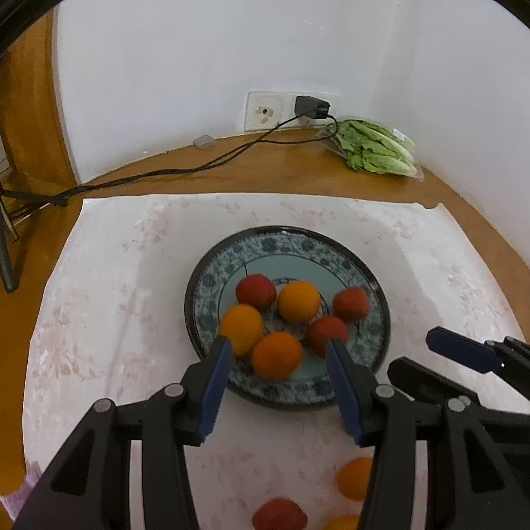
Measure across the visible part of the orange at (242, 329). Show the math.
Physical span ≈ 3.0 cm
Edge pixels: (225, 312), (256, 343)
Apparent span = √((256 - 225)² + (343 - 312)²) = 44 px
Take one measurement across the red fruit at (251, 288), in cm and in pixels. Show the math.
Physical span ≈ 3.2 cm
Edge pixels: (237, 283), (275, 298)
Apparent span = √((275 - 237)² + (298 - 283)²) = 41 px
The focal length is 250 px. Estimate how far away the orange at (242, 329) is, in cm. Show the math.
Distance from the camera = focal length · physical span / apparent span = 250 · 3.0 / 44 = 17.0 cm
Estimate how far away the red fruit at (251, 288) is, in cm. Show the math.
Distance from the camera = focal length · physical span / apparent span = 250 · 3.2 / 41 = 19.5 cm
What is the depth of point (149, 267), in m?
0.219
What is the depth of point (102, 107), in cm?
23.3
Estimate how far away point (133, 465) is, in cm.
11.7
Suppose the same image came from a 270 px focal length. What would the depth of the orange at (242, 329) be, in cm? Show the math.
Distance from the camera = focal length · physical span / apparent span = 270 · 3.0 / 44 = 18.4 cm
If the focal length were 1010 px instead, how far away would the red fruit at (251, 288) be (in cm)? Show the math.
Distance from the camera = focal length · physical span / apparent span = 1010 · 3.2 / 41 = 78.8 cm
